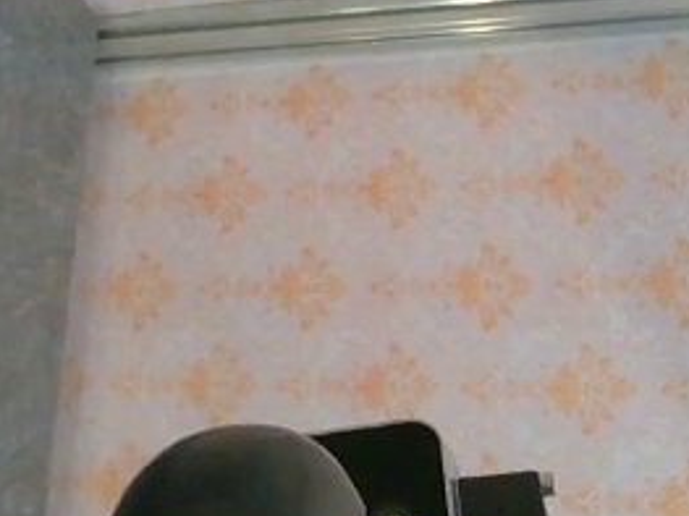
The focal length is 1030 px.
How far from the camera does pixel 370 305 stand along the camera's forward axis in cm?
71.4

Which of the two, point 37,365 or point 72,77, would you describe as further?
point 72,77

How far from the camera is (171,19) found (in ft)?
2.539

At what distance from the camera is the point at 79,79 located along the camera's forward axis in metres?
0.722

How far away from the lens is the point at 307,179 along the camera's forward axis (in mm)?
749

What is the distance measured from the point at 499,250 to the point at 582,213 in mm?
60

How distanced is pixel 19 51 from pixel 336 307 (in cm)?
27.0

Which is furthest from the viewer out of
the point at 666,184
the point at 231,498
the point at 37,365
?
the point at 666,184

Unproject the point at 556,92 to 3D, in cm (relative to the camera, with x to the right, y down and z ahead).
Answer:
(14.5, -11.3, 73.5)

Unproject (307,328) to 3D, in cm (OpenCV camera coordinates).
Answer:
(-2.6, 4.9, 71.7)

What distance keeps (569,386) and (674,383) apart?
0.206 feet

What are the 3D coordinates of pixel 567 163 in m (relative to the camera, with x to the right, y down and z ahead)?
(0.149, -0.063, 0.719)

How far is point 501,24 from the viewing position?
2.417ft

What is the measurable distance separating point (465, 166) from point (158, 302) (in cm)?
23.8

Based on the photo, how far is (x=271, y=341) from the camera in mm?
718

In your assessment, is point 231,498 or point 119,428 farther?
point 119,428

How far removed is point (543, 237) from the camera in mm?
707

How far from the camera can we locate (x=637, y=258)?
2.273 feet

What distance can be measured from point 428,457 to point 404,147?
55.0 centimetres

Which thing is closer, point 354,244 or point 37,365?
point 37,365

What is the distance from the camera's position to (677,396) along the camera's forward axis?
66.3 centimetres

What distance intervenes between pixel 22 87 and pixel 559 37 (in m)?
0.369

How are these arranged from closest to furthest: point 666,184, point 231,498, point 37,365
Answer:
1. point 231,498
2. point 37,365
3. point 666,184
